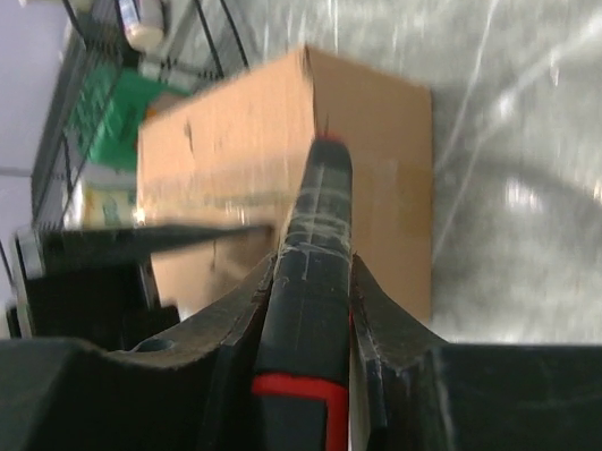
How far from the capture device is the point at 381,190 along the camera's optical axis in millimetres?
261

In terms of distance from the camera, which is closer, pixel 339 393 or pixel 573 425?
pixel 573 425

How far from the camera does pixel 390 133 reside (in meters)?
0.265

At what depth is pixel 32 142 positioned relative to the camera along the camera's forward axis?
0.778 meters

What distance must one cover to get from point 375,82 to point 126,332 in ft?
0.667

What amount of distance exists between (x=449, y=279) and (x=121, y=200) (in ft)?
1.623

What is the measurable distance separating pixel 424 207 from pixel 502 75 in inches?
3.66

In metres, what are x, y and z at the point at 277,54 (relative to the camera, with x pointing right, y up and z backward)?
(-0.023, 0.171, -0.441)

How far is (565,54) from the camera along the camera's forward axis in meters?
0.225

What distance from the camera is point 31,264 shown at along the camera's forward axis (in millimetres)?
215

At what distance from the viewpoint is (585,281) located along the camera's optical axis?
217 millimetres

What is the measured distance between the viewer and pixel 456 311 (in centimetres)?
27.6

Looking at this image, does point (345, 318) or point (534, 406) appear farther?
point (345, 318)

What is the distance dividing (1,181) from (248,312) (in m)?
0.825

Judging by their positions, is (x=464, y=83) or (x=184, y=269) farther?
(x=184, y=269)

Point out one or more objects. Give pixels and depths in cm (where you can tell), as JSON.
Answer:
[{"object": "box", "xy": [376, 134], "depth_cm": 25.8}, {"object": "knife", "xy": [318, 212]}]

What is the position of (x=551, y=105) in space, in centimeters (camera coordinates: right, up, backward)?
(13.7, 6.5, -23.1)

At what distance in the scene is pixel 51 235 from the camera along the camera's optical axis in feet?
0.716
